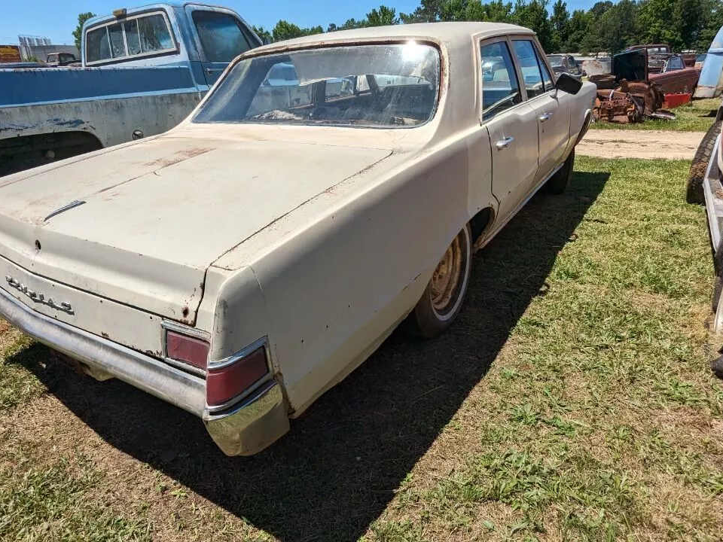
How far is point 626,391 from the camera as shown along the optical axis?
2.48 meters

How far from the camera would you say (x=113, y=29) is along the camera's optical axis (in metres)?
5.57

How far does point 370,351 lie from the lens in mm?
2088

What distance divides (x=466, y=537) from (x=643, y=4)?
85304 millimetres

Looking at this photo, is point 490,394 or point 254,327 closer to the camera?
point 254,327

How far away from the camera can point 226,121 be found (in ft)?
10.4

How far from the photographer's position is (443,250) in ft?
7.99

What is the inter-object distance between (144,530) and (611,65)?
13.9 m

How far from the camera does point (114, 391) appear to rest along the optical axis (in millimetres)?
2562

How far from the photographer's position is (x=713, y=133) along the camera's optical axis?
15.8 feet

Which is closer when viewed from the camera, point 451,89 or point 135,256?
point 135,256

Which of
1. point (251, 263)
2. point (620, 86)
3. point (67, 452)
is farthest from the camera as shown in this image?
point (620, 86)

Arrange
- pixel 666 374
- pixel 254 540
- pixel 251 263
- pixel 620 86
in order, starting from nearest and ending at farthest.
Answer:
pixel 251 263 < pixel 254 540 < pixel 666 374 < pixel 620 86

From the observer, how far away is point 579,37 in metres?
65.1

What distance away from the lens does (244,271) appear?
4.64 ft

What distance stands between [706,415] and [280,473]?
187 centimetres

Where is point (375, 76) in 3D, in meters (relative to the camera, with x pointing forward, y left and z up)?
(2.86, -0.07, 1.09)

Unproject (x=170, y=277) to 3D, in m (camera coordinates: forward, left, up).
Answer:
(1.49, 0.57, -0.02)

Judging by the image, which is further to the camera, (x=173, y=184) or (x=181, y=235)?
(x=173, y=184)

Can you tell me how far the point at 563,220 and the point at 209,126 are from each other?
10.7 feet

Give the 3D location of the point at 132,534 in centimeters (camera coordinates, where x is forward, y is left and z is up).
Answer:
(179, 83, -95)

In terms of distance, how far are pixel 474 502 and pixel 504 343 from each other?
1117 millimetres

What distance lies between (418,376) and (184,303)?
148cm
